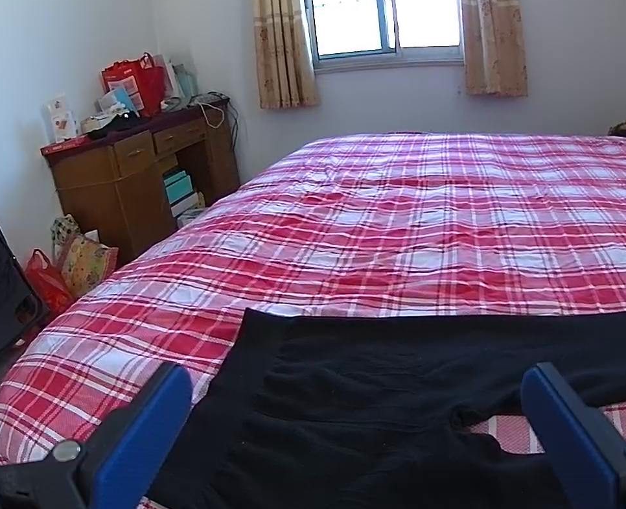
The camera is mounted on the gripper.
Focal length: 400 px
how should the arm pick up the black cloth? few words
Pinch an edge and lift slowly
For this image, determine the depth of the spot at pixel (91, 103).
2.04 meters
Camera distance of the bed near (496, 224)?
0.67 meters
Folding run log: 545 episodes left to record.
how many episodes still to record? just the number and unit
545 episodes
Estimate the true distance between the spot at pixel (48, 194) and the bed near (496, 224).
2.16 meters
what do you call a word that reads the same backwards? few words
A palindrome
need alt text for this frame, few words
Black garment laid on a plaid bed
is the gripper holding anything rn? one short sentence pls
No, its jaws are open and nothing is gripped between them.
